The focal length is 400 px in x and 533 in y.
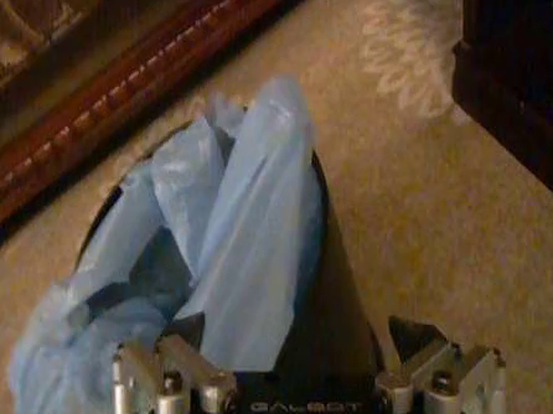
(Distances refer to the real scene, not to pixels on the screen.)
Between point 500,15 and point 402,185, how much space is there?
0.20 metres

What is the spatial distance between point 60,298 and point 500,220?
0.48 meters

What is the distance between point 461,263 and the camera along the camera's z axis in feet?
1.61

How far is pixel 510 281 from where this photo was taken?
0.46 meters

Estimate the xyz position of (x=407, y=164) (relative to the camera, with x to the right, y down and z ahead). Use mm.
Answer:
(191, -47, 589)

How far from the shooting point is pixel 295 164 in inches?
10.19

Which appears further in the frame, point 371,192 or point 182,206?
point 371,192

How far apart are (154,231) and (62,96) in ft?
1.63

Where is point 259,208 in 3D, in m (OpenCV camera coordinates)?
(-0.011, 0.001, 0.256)

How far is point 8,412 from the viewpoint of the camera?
645 millimetres

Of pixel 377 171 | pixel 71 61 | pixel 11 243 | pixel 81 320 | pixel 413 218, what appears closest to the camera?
pixel 81 320

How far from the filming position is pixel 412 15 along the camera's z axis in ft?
2.44

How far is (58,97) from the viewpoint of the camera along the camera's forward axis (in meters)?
0.71

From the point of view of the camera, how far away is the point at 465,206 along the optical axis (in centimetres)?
52.4

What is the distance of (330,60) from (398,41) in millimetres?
126

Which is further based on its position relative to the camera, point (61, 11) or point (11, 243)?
point (11, 243)

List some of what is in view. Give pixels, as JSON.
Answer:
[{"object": "trash bin", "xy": [334, 298]}]

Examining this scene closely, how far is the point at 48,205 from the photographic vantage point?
2.835 feet
